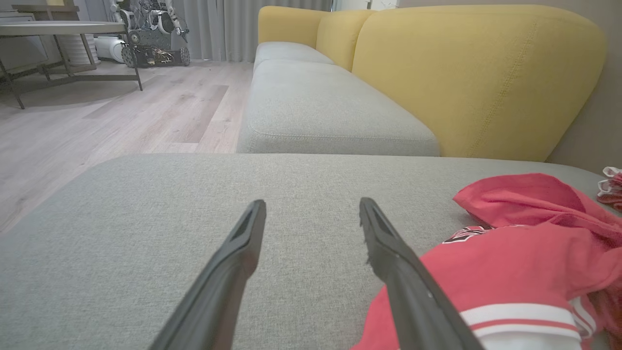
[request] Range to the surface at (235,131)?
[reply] 140 cm
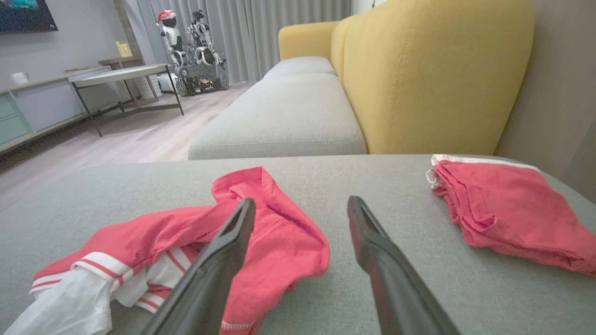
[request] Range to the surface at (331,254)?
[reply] 26 cm
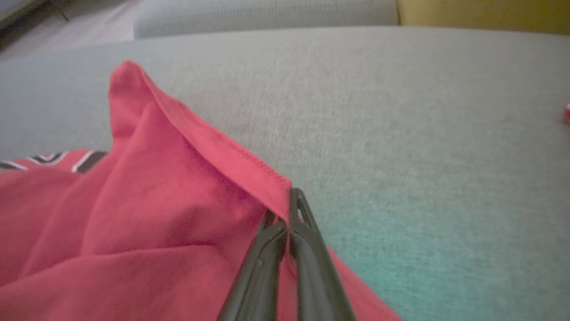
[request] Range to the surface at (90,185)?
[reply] 12 cm
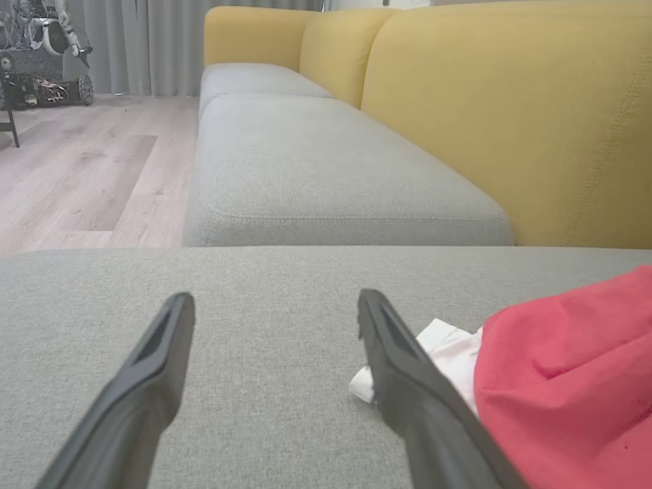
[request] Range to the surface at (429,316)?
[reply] 37 cm
